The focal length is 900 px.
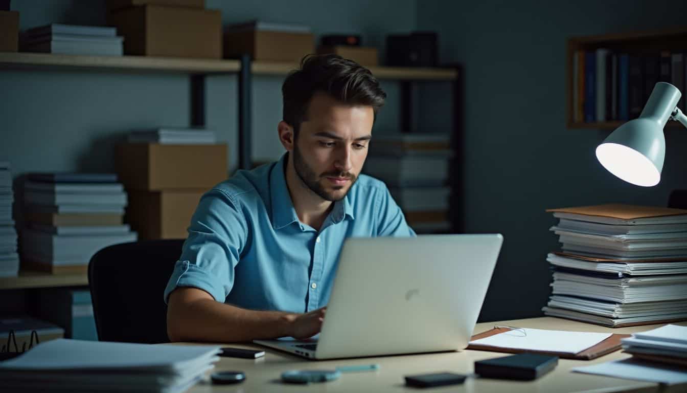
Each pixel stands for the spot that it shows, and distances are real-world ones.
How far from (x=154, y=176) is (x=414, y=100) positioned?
1.39m

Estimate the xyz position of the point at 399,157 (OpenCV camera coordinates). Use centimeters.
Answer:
(23, -15, 362)

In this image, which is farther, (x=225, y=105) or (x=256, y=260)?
(x=225, y=105)

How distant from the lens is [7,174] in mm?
2934

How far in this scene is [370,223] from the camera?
2164 millimetres

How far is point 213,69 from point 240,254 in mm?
1348

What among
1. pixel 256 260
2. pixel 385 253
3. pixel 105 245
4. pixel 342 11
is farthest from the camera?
pixel 342 11

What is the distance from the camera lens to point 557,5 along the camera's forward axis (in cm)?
334

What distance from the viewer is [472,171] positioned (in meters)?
3.79

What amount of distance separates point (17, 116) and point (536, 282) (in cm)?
201

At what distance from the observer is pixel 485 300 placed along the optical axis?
3.71 metres

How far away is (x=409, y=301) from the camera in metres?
1.54

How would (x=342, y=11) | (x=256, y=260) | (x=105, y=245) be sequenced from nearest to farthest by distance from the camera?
(x=256, y=260)
(x=105, y=245)
(x=342, y=11)

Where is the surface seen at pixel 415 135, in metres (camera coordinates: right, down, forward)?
(0.29, -0.24, 3.64)

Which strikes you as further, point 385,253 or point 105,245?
point 105,245

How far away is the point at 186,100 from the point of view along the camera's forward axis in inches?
138

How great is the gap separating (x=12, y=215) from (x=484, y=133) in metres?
1.84

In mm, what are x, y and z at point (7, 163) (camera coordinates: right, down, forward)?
(-1087, -107, 2924)

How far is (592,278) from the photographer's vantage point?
2.04 m

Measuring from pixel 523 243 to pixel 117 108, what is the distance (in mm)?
1632

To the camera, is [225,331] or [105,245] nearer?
[225,331]

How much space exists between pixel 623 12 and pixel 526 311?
1.19 meters

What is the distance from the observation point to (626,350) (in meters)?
1.62
